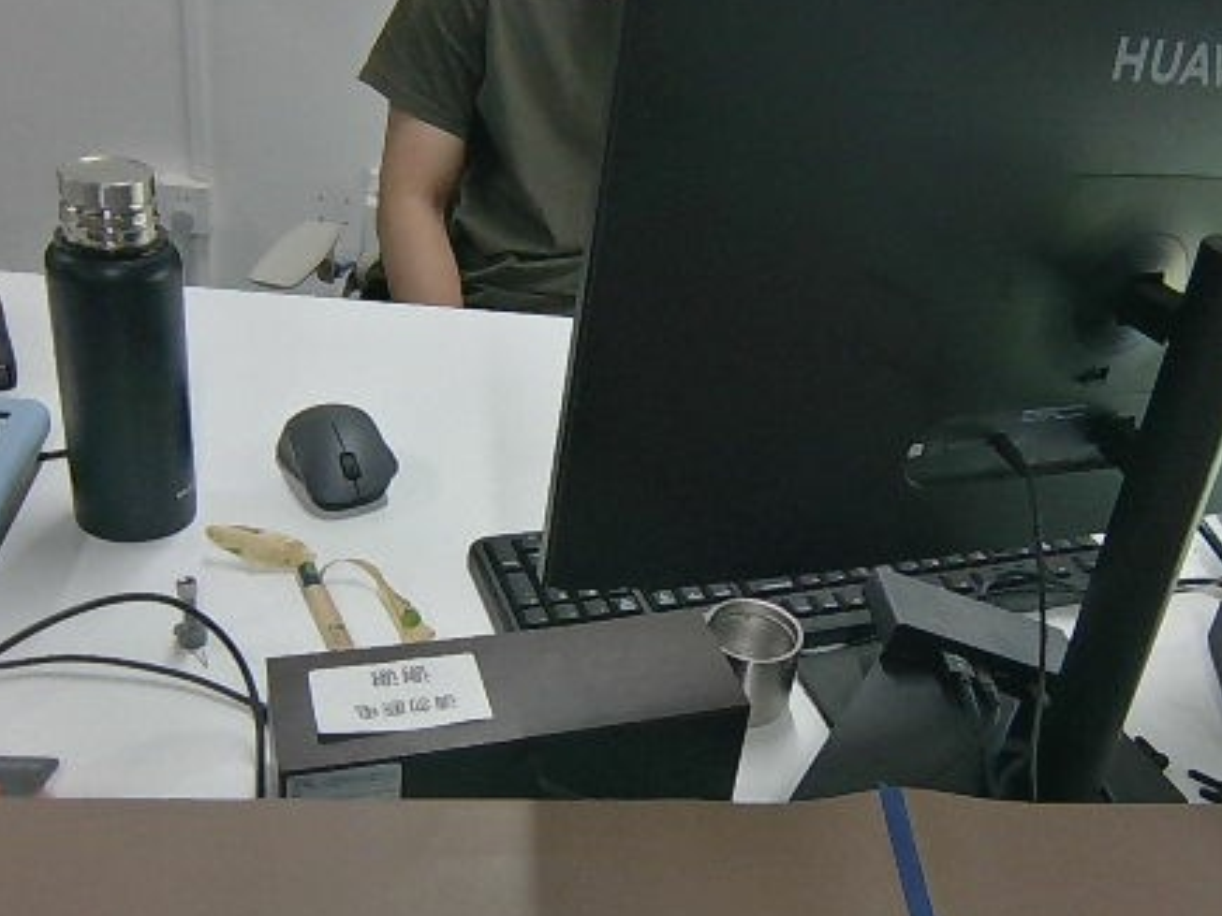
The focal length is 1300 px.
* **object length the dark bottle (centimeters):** 23.1
